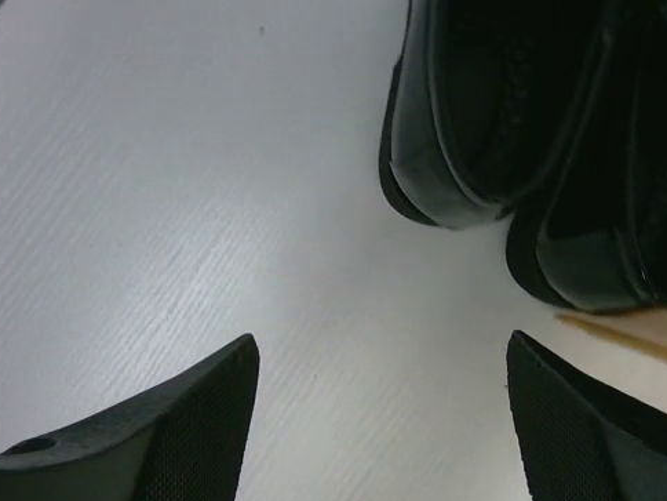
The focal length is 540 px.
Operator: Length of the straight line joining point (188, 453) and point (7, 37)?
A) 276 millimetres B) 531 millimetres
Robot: A
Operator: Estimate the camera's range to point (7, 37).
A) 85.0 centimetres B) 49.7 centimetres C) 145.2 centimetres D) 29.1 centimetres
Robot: D
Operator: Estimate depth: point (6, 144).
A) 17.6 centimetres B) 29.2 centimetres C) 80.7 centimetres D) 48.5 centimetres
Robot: B
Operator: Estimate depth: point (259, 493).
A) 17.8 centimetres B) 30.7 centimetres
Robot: B
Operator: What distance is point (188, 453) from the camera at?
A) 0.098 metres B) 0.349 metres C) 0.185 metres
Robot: A
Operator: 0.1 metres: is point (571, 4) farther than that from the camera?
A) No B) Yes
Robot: B
